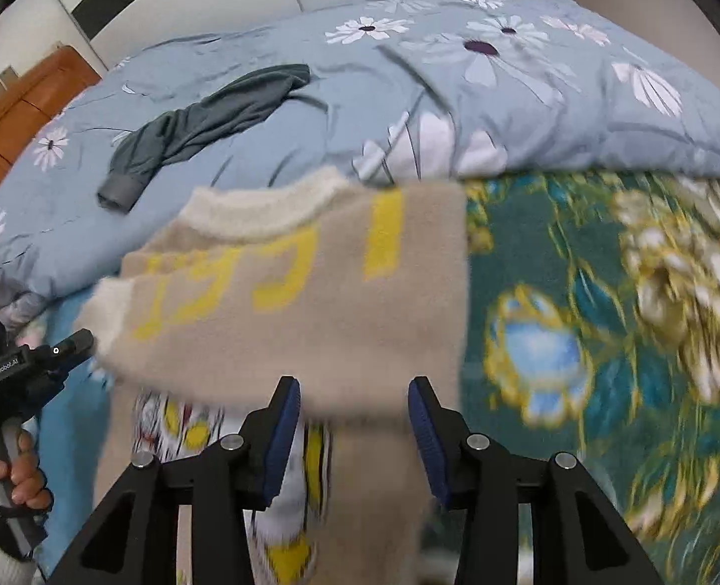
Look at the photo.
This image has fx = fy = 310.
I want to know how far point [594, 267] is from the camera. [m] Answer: 0.147
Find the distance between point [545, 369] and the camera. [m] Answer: 0.135
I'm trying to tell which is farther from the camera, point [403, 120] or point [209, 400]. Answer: point [403, 120]
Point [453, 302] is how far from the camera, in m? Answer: 0.136
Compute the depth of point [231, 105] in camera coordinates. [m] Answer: 0.265
